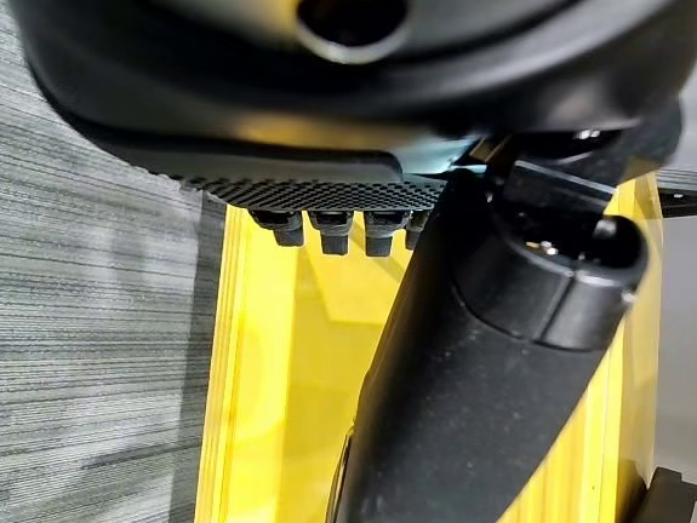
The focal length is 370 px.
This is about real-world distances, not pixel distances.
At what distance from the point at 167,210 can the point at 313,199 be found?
0.57 meters

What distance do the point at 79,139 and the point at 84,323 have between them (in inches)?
9.95

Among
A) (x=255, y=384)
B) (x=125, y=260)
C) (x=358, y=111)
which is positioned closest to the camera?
(x=358, y=111)

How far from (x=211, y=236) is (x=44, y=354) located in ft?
0.92

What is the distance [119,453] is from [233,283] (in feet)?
1.14

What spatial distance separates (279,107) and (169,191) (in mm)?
614

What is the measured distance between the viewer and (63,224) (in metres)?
0.50

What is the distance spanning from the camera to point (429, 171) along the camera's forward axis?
0.221 feet

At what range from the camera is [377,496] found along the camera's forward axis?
7.9 cm

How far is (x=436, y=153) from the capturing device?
60 millimetres

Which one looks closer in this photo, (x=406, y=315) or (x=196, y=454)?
(x=406, y=315)

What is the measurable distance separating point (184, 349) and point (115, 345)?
0.329 ft

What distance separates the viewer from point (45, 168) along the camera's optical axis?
1.609ft

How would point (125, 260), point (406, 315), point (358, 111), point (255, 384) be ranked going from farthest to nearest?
point (125, 260) → point (255, 384) → point (406, 315) → point (358, 111)

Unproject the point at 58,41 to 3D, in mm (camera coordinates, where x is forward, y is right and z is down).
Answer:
(45, -35, -26)

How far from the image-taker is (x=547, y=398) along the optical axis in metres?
0.06

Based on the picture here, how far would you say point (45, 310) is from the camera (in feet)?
1.60

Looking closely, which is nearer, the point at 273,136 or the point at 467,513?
the point at 273,136

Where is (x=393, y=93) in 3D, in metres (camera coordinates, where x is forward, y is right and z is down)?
(0.048, 0.006, -0.022)

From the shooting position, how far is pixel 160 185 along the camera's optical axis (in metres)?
0.58

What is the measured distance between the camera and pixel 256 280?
44.7cm

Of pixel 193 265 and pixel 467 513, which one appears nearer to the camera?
pixel 467 513

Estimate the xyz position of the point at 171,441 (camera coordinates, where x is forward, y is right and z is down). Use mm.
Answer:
(597, -290, 296)
